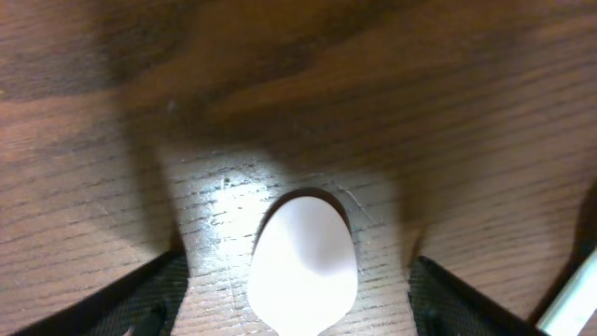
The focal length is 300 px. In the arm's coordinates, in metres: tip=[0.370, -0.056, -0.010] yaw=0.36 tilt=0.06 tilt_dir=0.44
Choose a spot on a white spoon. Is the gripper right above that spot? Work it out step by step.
White spoon: pixel (301, 294)
Spot straight below the gripper: (295, 277)
Gap right in the picture ≈ 0.002 m
Gap up in the picture ≈ -0.004 m
Picture right, in the arm's axes = (cos(yaw), sin(yaw)) = (cos(0.36), sin(0.36)) = (0.936, 0.352)
Picture up, in the arm's axes = (-sin(yaw), cos(yaw)) = (-0.352, 0.936)
Move = gap right × picture right + gap up × picture up = 0.002 × (0.936, 0.352) + (-0.004) × (-0.352, 0.936) = (0.003, -0.003) m
Target = tip + move = (0.370, -0.056) + (0.003, -0.003) = (0.373, -0.059) m
Length of the move = √(0.003² + (-0.003)²) = 0.004 m
Lined up (within 0.02 m)? 0.004 < 0.02, so yes
